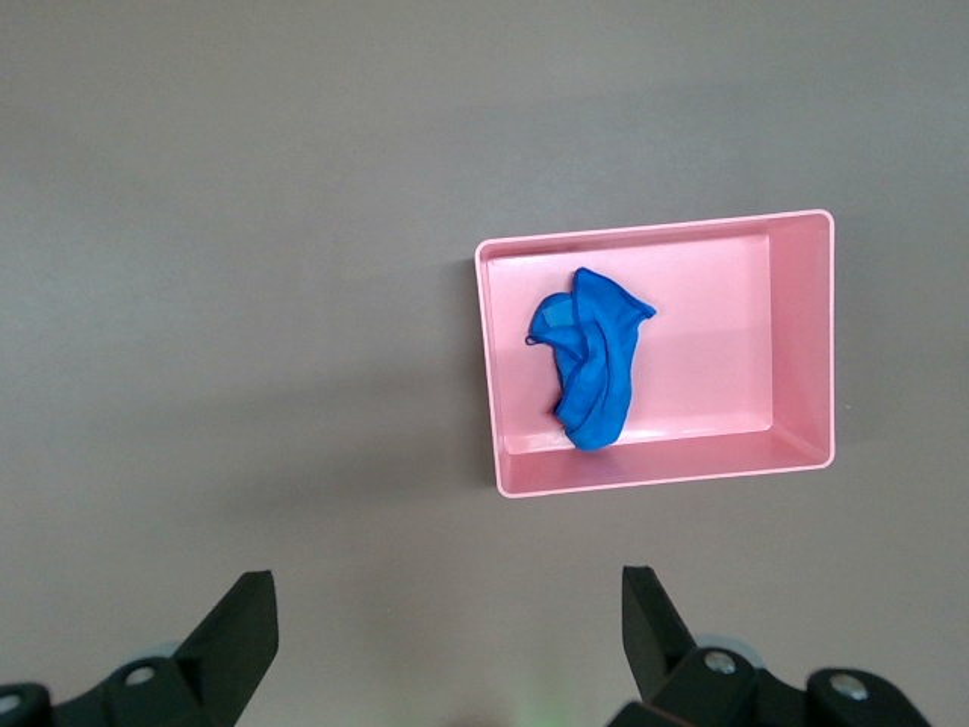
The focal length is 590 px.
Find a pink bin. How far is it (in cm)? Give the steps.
Location: (735, 355)
Opposite edges: (487, 370), (832, 338)
Size in pixels = sqrt((832 - 487)^2 + (370 - 338)^2) = 346 px
True size: about 33.4 cm
Distance from the camera = focal length * true size / size in pixels = 590 * 33.4 / 346 = 57.0 cm
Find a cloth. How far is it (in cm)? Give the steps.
Location: (591, 324)
Opposite edges: (563, 427), (604, 278)
Size in pixels = sqrt((604 - 563)^2 + (427 - 278)^2) = 155 px
True size: about 16.2 cm
Distance from the camera = focal length * true size / size in pixels = 590 * 16.2 / 155 = 61.7 cm
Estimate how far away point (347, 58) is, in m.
0.58
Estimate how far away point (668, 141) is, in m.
0.59
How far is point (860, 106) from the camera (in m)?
0.59
